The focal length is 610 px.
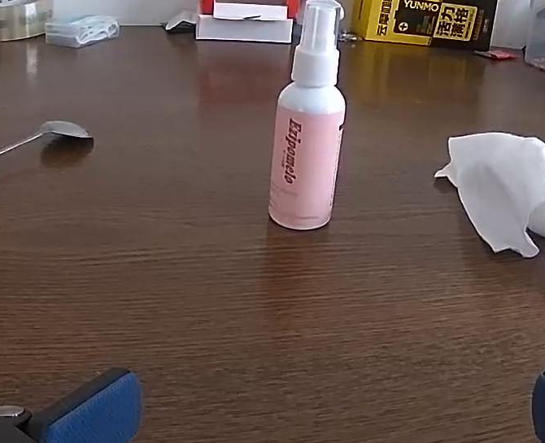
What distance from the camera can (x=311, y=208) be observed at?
0.314 m

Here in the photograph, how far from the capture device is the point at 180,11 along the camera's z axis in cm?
79.1

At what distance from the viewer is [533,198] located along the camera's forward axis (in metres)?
0.298

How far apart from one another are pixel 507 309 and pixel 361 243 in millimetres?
83

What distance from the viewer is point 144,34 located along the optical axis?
73.4 cm

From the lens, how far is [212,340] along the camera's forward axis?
0.779ft

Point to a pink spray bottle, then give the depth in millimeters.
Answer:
[309, 133], 295 millimeters

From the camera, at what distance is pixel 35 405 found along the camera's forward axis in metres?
0.196

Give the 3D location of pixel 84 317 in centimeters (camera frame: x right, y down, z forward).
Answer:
(-7.9, 4.0, 24.4)

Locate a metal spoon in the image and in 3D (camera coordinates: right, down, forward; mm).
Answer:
(67,129), at (-141, -62, 397)

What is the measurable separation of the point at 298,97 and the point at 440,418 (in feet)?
0.544

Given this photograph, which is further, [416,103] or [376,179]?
[416,103]

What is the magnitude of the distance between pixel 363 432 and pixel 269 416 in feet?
0.108

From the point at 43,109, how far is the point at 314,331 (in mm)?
327

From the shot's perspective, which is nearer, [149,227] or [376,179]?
[149,227]

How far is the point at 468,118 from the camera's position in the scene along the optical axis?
0.526m

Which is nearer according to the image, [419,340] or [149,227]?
[419,340]

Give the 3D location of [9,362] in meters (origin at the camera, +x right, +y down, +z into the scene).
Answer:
(-0.102, 0.053, 0.215)

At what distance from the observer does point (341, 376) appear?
223 millimetres
